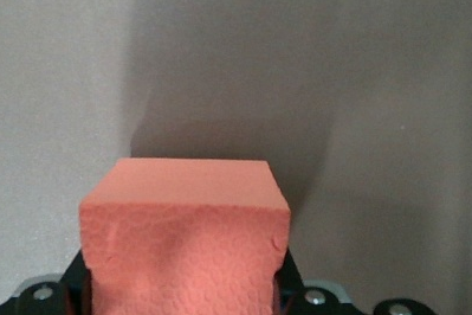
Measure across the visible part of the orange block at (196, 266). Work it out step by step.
True size ~ 5.3 cm
Opposite edges: (88, 266), (279, 266)
Size in pixels = 279 - 88 = 191 px
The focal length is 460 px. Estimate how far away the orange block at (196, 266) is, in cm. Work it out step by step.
Depth = focal length * true size / size in pixels = 460 * 5.3 / 191 = 12.8 cm
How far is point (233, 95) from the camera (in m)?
0.188
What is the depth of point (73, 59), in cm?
18.6
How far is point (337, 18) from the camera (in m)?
0.185
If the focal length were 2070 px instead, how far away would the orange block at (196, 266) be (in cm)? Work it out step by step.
Depth = focal length * true size / size in pixels = 2070 * 5.3 / 191 = 57.4 cm
